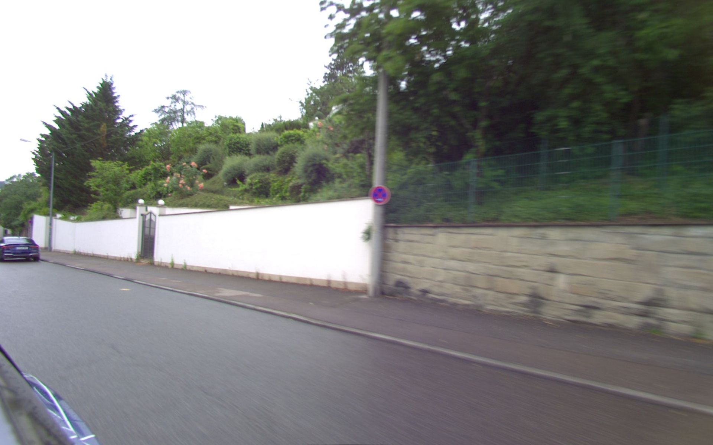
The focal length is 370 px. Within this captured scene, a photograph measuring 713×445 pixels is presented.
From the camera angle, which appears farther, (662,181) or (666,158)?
(666,158)

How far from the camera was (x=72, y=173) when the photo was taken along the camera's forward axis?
1238 inches

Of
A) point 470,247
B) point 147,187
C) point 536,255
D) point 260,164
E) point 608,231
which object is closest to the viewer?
point 608,231

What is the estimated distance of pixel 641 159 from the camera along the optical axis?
25.9 feet

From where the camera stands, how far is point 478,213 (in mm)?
7556

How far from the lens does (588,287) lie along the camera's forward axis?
19.5 feet

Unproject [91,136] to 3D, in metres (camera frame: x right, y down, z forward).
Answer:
(-21.89, -6.95, 31.32)

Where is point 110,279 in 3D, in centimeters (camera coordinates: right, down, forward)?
(-849, 200, 1311)

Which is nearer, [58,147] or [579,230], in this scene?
[579,230]

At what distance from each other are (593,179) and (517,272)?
112 inches

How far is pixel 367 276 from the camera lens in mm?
9112

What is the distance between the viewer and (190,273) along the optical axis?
1409 cm

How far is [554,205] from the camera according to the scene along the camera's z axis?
6818 millimetres

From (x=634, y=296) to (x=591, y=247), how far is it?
886 mm

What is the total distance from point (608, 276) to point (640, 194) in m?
1.90

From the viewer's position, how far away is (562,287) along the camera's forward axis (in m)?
6.17

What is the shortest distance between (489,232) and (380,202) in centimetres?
240

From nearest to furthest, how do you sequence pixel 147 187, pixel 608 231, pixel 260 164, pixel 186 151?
pixel 608 231 < pixel 260 164 < pixel 147 187 < pixel 186 151

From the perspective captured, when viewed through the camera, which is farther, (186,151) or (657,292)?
(186,151)

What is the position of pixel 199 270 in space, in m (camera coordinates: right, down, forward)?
(-5.96, 1.90, 14.55)

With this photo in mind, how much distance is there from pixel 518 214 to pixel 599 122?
2367 mm

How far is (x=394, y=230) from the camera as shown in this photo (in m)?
8.48

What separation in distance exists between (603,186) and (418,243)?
12.1ft
